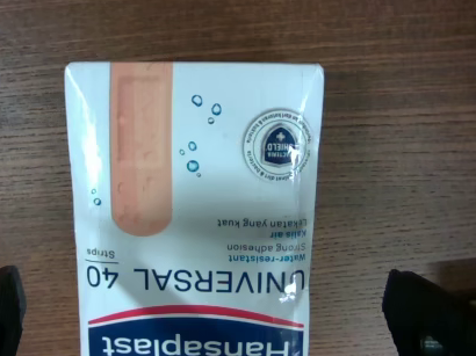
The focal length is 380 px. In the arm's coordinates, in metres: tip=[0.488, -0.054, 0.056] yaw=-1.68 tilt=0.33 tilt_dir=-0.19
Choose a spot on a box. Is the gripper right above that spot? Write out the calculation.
Box: at (193, 196)
Where the gripper would land: (211, 250)
Error right in the image ~ -0.006 m
Error up in the image ~ 0.017 m
Image right, in the arm's axes = (cos(yaw), sin(yaw)) = (cos(-1.68), sin(-1.68)) = (-0.109, -0.994)
Image up, in the arm's axes = (-sin(yaw), cos(yaw)) = (0.994, -0.109)
Move = error right * image right + error up * image up = -0.006 * (-0.109, -0.994) + 0.017 * (0.994, -0.109) = (0.018, 0.004) m
Goal = tip + move = (0.488, -0.054) + (0.018, 0.004) = (0.506, -0.050) m
Distance to move = sqrt(0.018**2 + 0.004**2) = 0.018 m
Lined up (within 0.02 m)? 0.018 < 0.02, so yes
